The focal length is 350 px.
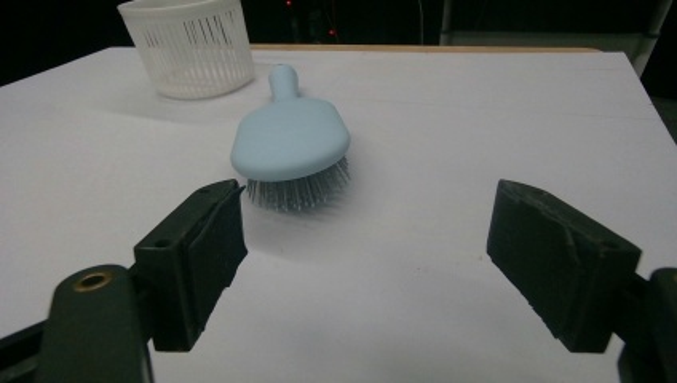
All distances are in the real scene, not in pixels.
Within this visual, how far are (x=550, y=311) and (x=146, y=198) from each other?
248 millimetres

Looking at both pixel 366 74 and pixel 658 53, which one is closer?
pixel 366 74

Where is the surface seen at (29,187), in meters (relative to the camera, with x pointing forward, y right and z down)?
(0.273, -0.244, -0.003)

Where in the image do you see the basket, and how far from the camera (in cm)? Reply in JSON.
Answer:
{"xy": [190, 45], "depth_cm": 34.3}

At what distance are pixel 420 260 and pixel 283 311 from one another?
0.073 meters

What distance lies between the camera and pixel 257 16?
1761mm

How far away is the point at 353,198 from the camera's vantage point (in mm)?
223

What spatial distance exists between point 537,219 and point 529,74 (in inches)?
13.00

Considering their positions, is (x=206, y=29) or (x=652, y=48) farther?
(x=652, y=48)

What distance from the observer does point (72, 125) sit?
364 millimetres

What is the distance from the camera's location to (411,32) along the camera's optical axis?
5.296 ft

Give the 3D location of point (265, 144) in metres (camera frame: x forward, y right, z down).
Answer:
(0.198, -0.041, -0.027)

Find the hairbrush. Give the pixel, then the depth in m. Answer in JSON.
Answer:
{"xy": [289, 144], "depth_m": 0.193}

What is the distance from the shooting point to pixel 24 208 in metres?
0.250

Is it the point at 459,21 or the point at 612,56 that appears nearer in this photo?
the point at 612,56

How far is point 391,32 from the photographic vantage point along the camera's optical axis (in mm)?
1663

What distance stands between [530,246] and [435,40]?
5.681 feet

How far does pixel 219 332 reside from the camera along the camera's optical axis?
0.157m

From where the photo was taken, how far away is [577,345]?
7.2cm
